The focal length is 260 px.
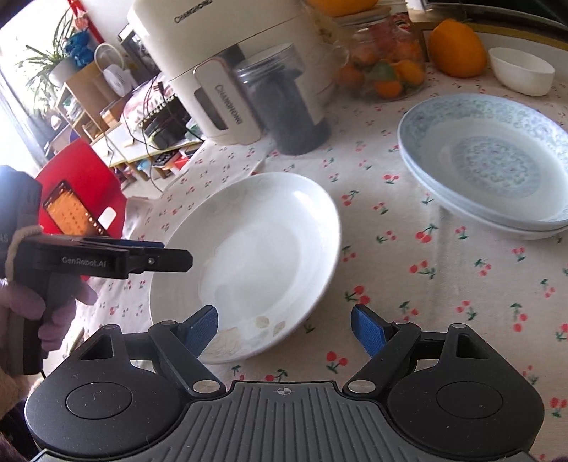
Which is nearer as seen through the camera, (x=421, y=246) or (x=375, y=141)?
(x=421, y=246)

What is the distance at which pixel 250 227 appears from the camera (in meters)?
0.246

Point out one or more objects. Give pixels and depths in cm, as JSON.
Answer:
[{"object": "orange", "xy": [456, 48], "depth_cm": 23.6}, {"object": "fruit jar", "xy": [383, 68], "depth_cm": 26.2}]

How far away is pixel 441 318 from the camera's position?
0.133m

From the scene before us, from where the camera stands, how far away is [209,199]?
260 millimetres

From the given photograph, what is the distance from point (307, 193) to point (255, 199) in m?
0.065

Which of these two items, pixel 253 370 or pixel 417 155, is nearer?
pixel 253 370

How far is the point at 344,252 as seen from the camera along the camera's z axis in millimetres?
192

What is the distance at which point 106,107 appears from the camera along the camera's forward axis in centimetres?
93.3

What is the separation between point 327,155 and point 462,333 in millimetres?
235

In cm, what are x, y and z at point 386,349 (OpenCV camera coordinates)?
(3.2, 3.3, 7.5)

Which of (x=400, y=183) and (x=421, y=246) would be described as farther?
(x=400, y=183)

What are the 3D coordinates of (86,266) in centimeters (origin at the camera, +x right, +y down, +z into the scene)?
(-13.8, 1.5, 14.6)

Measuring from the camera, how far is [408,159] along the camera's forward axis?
16.2 centimetres

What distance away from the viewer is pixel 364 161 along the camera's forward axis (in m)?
0.241

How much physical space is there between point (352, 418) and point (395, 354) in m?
0.032

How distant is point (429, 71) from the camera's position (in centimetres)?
30.4

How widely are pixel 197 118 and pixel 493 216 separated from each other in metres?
0.389
